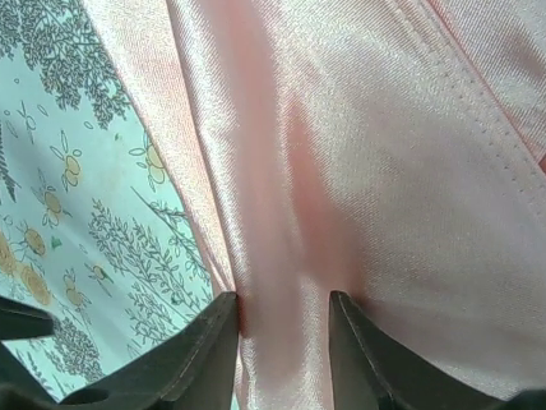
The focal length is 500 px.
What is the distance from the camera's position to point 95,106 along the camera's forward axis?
0.209 metres

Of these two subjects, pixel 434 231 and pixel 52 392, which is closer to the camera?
pixel 434 231

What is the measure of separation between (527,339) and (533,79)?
0.219 ft

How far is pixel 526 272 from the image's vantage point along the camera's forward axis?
123 mm

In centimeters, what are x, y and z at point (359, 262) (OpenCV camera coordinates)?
(2.6, 1.7, 14.7)

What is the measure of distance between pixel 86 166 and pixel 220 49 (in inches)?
4.47

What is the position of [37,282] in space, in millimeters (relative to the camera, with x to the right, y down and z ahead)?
(-146, 48, 311)

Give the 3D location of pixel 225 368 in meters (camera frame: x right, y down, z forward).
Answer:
(-0.011, 0.038, 0.114)

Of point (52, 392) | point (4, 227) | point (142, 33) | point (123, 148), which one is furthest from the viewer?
point (52, 392)

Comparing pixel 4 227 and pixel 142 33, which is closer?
pixel 142 33

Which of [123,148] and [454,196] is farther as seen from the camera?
[123,148]

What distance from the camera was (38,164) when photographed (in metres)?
0.254

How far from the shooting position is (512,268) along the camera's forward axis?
12.4 cm

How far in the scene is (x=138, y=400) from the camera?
0.070m

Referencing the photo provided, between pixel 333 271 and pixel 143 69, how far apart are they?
0.086 metres

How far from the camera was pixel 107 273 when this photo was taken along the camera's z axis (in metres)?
0.255

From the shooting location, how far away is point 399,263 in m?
0.140

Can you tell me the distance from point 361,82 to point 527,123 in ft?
0.134

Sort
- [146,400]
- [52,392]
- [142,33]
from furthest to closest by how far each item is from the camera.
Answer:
[52,392], [142,33], [146,400]

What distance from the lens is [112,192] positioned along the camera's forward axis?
22.4cm

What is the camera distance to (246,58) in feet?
0.468

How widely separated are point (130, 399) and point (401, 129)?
0.299 feet
